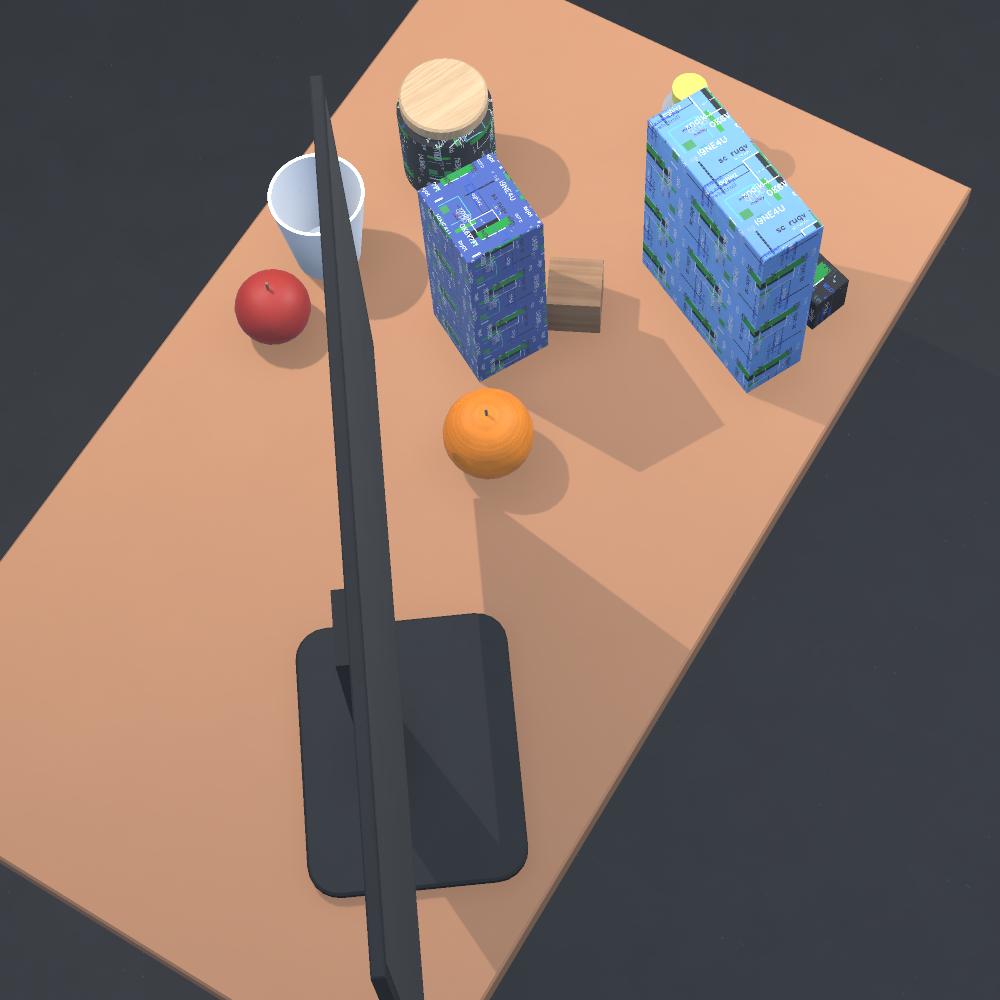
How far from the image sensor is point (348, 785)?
1.718 m

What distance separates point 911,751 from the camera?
97.74 inches

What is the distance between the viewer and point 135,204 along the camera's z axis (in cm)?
282.6

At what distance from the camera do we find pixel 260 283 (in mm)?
1854

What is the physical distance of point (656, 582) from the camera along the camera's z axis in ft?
5.871

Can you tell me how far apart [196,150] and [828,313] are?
122.3 cm

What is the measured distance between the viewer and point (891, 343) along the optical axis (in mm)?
2699

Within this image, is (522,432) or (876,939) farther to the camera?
(876,939)

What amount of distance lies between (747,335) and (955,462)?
92.0 centimetres

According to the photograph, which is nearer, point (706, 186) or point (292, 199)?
point (706, 186)

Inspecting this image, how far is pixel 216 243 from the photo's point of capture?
2.797 m

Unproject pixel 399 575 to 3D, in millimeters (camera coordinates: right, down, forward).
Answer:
(-82, 61, 1801)

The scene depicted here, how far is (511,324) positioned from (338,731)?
0.362 metres

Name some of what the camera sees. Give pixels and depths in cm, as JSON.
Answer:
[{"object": "monitor", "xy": [434, 676], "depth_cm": 175.3}]

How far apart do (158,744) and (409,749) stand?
200mm

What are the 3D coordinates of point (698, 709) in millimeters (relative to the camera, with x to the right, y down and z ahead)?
(225, 238, 2513)

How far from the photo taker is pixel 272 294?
1848 millimetres

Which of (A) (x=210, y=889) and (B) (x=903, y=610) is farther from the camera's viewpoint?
(B) (x=903, y=610)
